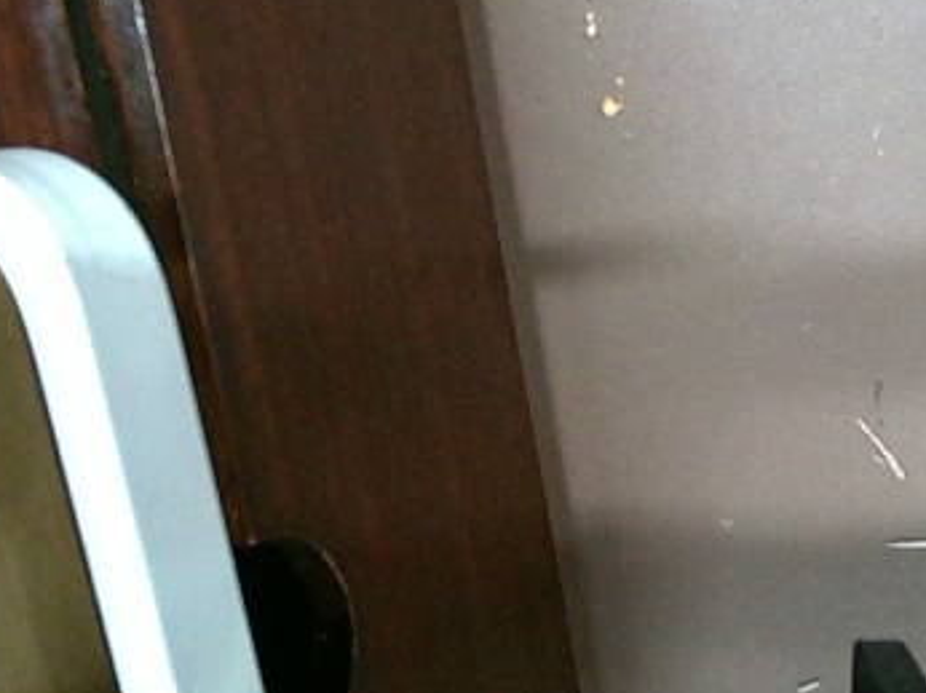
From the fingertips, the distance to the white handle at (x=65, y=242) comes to one hundred one millimetres.
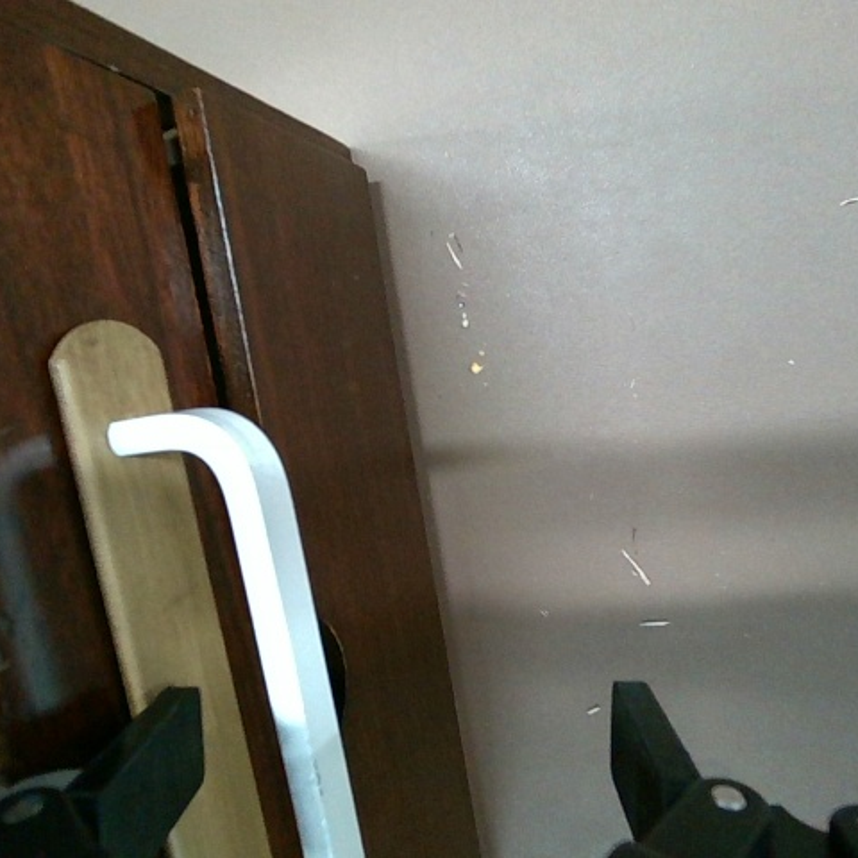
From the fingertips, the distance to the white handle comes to seventy-eight millimetres.
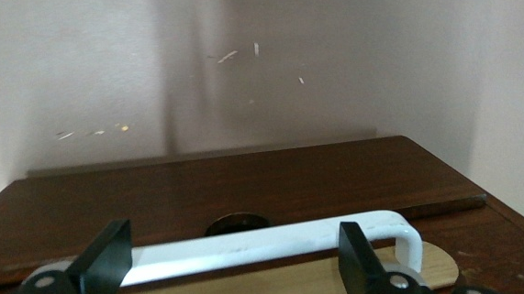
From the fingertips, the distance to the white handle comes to thirty-three millimetres.
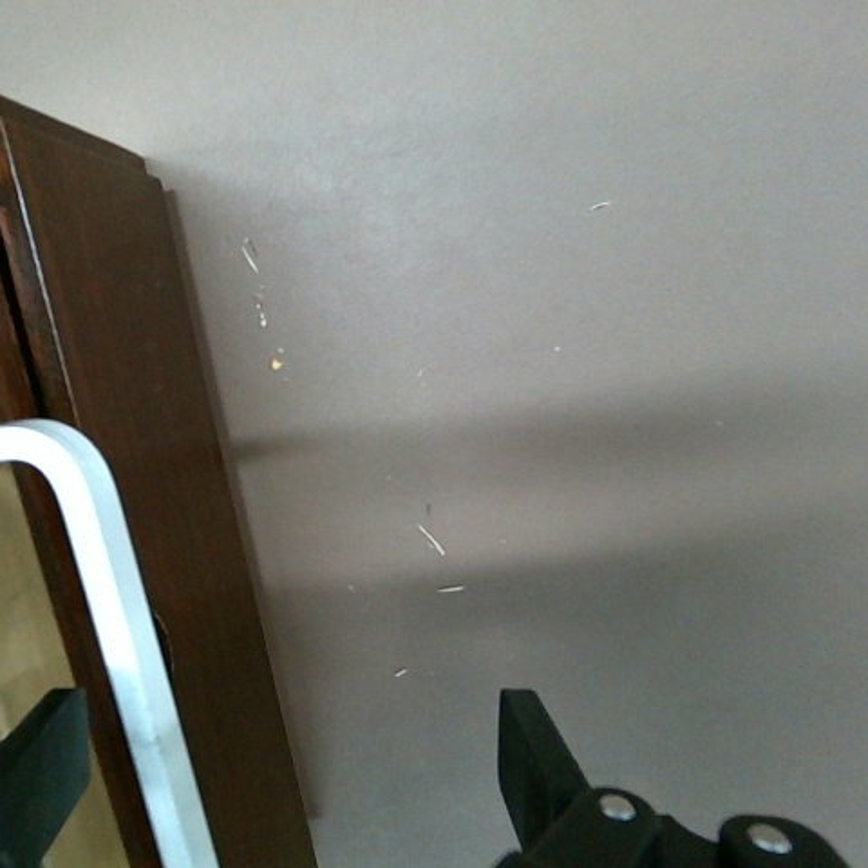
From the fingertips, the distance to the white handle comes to eighty-two millimetres.
